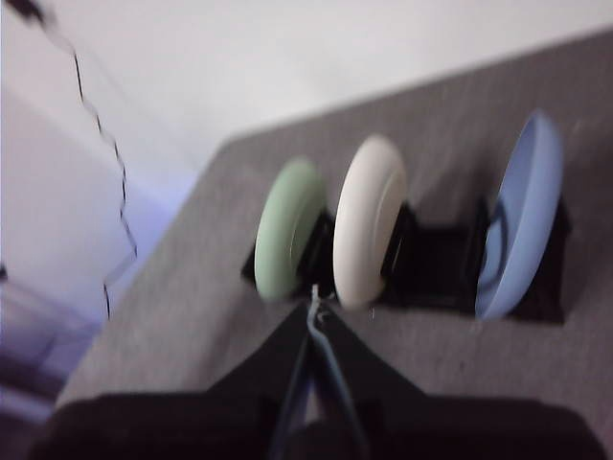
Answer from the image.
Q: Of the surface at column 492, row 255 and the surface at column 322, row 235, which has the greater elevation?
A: surface at column 322, row 235
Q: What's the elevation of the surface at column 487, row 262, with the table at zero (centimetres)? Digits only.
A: 1.5
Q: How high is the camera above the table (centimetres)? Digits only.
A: 43.7
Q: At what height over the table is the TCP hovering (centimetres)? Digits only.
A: 34.2
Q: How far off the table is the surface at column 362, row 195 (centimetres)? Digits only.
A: 17.9
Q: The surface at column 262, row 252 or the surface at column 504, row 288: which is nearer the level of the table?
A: surface at column 504, row 288
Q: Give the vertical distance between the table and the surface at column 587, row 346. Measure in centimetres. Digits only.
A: 0.0
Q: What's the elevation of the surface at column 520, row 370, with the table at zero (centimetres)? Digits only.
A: 0.0
